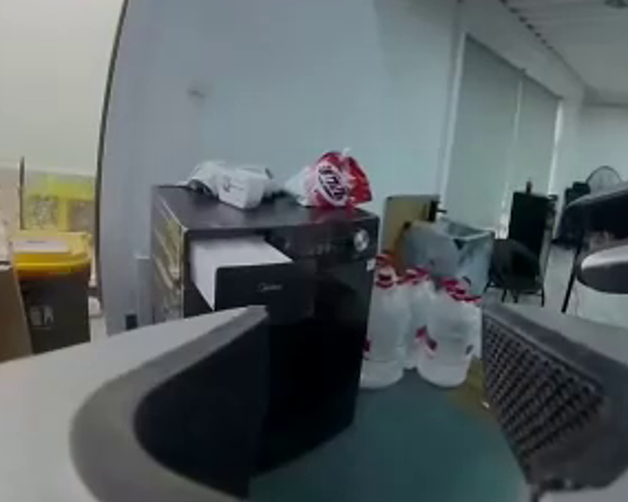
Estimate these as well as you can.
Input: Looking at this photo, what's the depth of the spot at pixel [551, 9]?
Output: 2158 millimeters.
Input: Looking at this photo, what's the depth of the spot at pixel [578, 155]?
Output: 4442 millimeters.
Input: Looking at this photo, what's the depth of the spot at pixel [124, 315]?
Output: 1565 millimeters.
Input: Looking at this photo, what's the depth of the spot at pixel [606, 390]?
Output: 59 millimeters.
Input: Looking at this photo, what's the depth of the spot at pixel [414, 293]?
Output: 1619 millimeters.
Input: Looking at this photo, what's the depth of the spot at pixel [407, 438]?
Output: 1252 millimeters.
